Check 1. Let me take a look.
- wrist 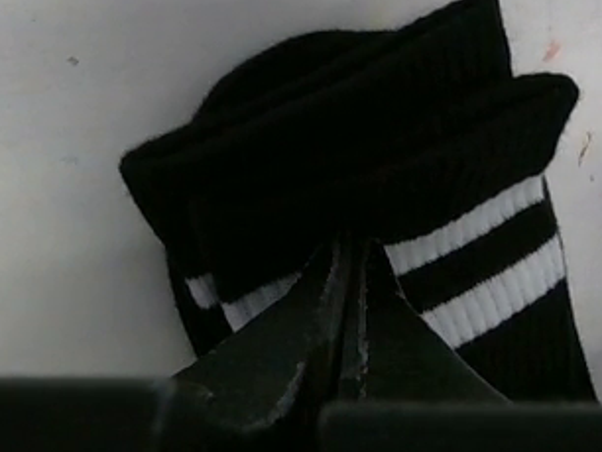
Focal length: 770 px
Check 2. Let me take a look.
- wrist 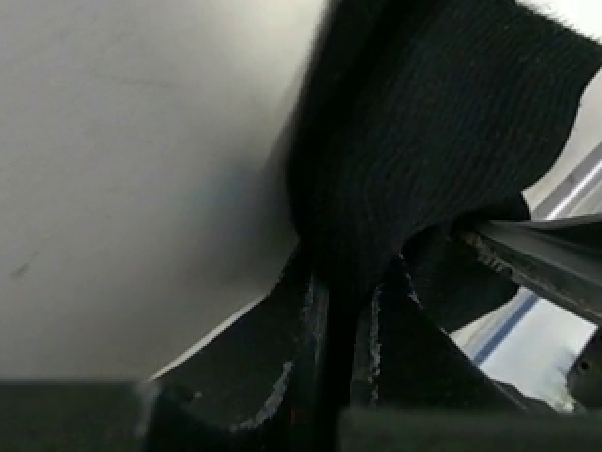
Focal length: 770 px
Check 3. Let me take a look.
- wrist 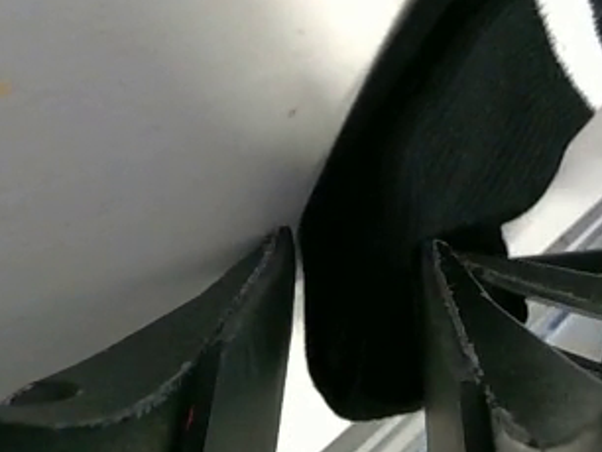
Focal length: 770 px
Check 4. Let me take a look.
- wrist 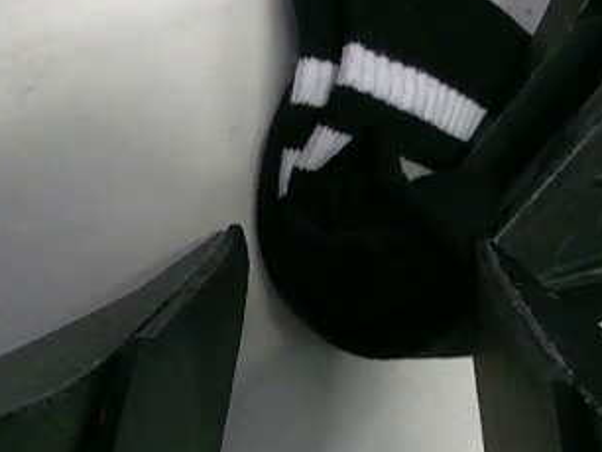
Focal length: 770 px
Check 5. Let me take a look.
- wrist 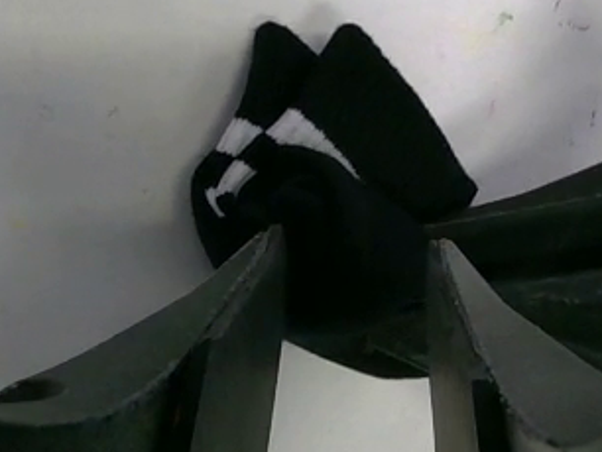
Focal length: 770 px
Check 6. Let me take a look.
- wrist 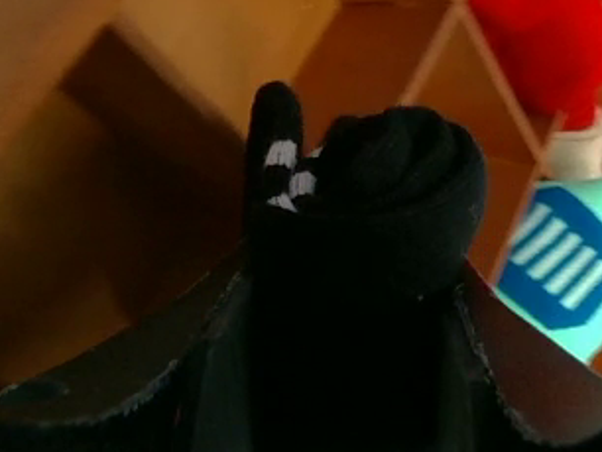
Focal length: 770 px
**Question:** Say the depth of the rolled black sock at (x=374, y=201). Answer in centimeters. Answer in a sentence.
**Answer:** It's 12.6 centimeters away.

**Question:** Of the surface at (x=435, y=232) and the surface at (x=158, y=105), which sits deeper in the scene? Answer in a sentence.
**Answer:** The surface at (x=158, y=105) sits farther back.

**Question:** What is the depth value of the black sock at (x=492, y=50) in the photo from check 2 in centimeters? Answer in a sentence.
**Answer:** That's 13.2 centimeters.

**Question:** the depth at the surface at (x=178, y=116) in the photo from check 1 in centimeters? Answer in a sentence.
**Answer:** The surface at (x=178, y=116) in the photo from check 1 sits about 14.5 centimeters away.

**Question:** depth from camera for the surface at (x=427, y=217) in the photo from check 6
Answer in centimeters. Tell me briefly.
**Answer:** 12.3 centimeters.

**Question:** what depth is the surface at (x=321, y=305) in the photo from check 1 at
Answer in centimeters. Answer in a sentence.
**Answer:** The depth is 10.7 centimeters.

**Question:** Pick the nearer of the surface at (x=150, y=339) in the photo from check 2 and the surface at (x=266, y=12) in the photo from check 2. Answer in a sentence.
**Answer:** The surface at (x=266, y=12) in the photo from check 2 is in front.

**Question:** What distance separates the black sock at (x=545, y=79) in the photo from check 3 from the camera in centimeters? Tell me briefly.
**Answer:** Around 16.6 centimeters.

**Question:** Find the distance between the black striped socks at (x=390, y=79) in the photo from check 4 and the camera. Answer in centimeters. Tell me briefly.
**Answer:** Somewhere near 16.2 centimeters.

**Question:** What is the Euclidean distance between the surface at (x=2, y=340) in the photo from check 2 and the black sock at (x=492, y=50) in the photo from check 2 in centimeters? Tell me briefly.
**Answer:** About 9.0 centimeters apart.

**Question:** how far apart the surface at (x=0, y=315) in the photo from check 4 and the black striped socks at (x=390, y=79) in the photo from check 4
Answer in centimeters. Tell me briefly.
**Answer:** Around 8.7 centimeters, point to point.

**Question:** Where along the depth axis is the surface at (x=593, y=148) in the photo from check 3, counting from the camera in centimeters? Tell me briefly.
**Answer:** Close to 28.7 centimeters.

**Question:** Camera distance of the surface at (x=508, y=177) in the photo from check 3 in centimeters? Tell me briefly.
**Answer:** About 17.7 centimeters from the camera.

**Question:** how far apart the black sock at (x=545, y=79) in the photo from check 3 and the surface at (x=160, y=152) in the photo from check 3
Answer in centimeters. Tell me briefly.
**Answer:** Somewhere around 9.3 centimeters.

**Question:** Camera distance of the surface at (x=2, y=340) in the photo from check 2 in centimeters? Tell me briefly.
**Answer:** Somewhere near 10.3 centimeters.

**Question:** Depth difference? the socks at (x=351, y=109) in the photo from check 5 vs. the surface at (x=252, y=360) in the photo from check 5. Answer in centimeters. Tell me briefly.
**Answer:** About 8.4 centimeters further away.

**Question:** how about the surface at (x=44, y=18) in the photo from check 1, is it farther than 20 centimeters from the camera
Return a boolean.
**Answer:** False

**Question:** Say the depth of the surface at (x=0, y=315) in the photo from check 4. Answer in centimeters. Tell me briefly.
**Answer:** Looks like 13.1 centimeters.

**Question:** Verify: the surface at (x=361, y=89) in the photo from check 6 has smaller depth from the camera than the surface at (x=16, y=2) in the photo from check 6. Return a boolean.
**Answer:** False

